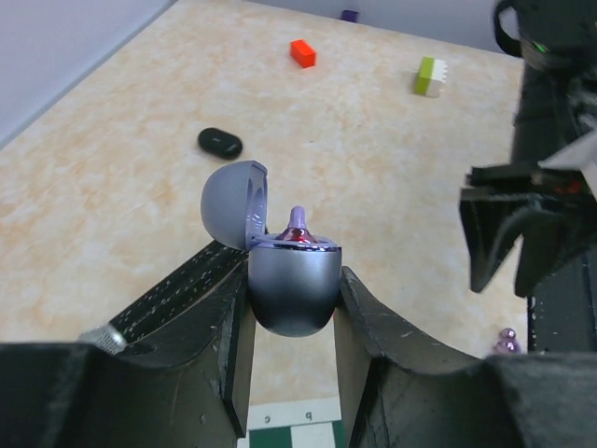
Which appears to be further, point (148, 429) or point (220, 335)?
point (220, 335)

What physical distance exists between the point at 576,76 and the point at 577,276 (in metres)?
0.30

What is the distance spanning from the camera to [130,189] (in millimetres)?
517

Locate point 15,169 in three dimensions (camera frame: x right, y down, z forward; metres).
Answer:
(-0.380, -0.073, 0.530)

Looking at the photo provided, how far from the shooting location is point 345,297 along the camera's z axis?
109 millimetres

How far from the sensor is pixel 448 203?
1.736 feet

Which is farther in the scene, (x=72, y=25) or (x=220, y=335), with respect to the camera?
(x=72, y=25)

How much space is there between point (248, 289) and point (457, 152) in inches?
21.58

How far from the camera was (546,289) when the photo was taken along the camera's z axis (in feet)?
1.49

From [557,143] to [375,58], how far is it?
1.751ft

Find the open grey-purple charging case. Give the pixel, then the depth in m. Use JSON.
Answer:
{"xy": [294, 285], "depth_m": 0.107}

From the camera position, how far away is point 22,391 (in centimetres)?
3.2

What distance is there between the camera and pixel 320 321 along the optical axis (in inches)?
4.52

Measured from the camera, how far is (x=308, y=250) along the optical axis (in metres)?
0.11

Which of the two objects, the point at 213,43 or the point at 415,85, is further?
the point at 213,43

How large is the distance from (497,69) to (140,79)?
2.069 feet

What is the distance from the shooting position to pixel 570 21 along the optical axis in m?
0.21

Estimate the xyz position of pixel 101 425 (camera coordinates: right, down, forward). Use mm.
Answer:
(-17, 18, 35)

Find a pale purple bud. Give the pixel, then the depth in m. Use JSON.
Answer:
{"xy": [298, 222], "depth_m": 0.121}
